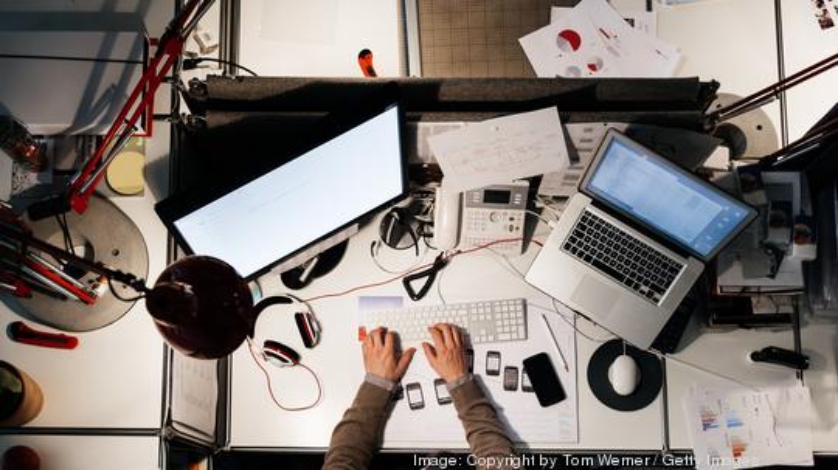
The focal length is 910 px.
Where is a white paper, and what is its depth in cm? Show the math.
Location: (503, 400)
Edge pixels: (396, 404), (576, 382)
Apparent size = √((576 - 396)² + (404 - 382)²) = 181 px
Actual size ≈ 44.9 cm
Depth = focal length · actual size / apparent size = 910 · 44.9 / 181 = 225.7 cm
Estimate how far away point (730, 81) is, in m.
2.37
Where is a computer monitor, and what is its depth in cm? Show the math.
Location: (298, 196)
Edge pixels: (186, 252), (401, 143)
Apparent size = √((401 - 186)² + (252 - 143)²) = 241 px
Actual size ≈ 51.5 cm
Depth = focal length · actual size / apparent size = 910 · 51.5 / 241 = 194.5 cm
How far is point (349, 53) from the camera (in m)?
2.37
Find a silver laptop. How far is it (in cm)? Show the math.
Location: (635, 239)
Edge pixels: (568, 306), (697, 177)
Apparent size = √((697 - 568)² + (306 - 177)²) = 182 px
Actual size ≈ 44.1 cm
Depth = focal length · actual size / apparent size = 910 · 44.1 / 182 = 220.5 cm
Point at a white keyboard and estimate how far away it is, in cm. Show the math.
Location: (457, 314)
Edge pixels: (360, 321), (525, 320)
Apparent size = √((525 - 360)² + (321 - 320)²) = 165 px
Actual size ≈ 41.4 cm
Depth = focal length · actual size / apparent size = 910 · 41.4 / 165 = 228.3 cm
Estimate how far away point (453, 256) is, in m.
2.34
